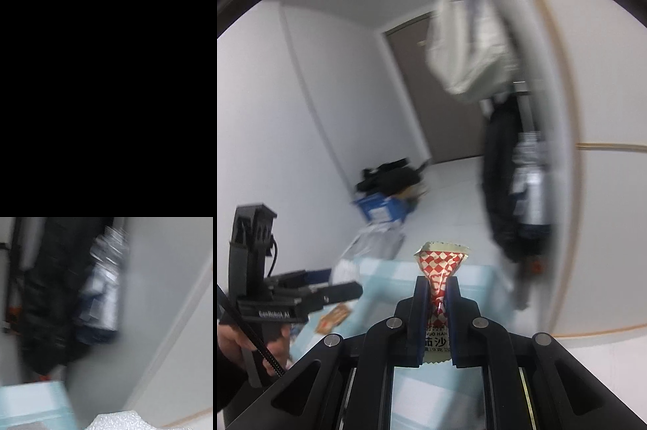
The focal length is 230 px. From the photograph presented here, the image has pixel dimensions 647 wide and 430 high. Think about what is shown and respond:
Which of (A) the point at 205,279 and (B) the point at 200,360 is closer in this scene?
(A) the point at 205,279

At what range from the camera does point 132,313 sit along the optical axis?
1.402 feet

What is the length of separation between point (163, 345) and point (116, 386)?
169 millimetres

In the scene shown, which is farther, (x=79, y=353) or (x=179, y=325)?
(x=79, y=353)

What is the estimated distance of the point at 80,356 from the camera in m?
0.541

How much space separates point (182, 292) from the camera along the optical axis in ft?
1.076

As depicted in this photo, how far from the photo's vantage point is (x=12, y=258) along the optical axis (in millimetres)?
844

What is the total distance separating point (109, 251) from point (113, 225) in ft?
0.188

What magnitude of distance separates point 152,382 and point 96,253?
272 millimetres

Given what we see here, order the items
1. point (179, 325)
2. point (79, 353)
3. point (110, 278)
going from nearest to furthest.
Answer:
point (179, 325) < point (110, 278) < point (79, 353)

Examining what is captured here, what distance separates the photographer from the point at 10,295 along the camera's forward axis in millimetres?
943

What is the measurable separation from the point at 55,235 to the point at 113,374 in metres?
0.309

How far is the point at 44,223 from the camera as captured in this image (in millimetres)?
397

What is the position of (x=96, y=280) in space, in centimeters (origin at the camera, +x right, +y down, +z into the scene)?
(-1.7, -7.8, 40.1)

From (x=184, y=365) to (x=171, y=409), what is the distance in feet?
0.713

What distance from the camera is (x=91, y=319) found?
0.418 meters

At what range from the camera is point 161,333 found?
1.202 ft

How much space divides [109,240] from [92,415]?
445 millimetres

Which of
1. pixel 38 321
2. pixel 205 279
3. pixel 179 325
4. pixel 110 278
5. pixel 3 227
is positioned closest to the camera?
pixel 205 279

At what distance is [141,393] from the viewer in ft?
1.466

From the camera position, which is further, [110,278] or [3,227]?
[3,227]

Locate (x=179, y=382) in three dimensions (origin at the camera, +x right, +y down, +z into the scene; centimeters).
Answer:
(17.3, 13.2, 50.1)

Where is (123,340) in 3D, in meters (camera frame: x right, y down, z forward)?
(0.033, 0.033, 0.454)
